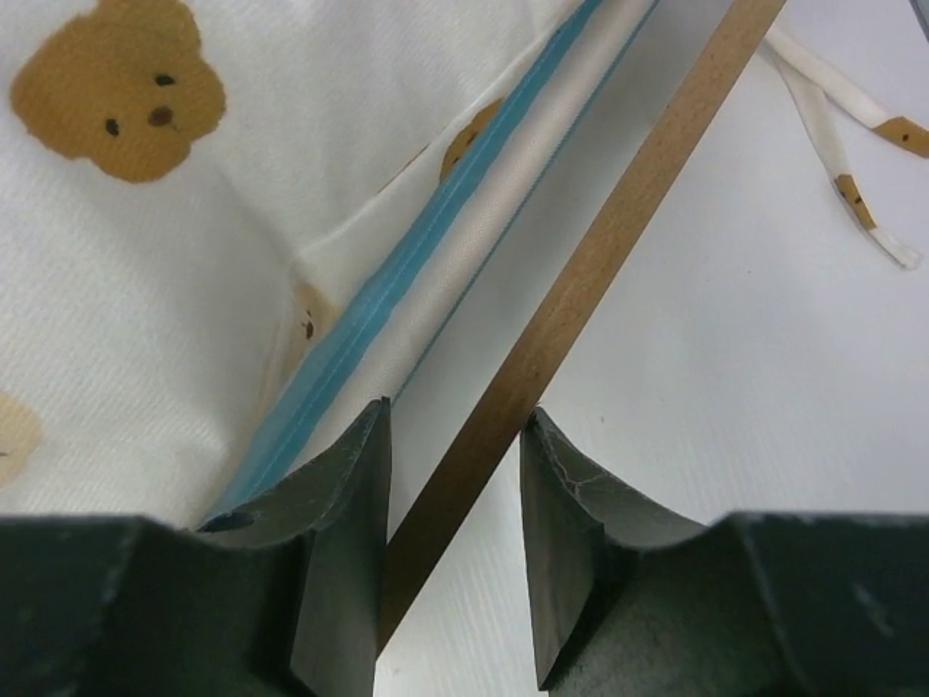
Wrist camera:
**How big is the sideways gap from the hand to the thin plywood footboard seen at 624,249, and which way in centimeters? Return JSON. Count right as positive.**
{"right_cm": 4.1}

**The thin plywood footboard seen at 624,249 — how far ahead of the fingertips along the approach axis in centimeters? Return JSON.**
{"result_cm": 2.5}

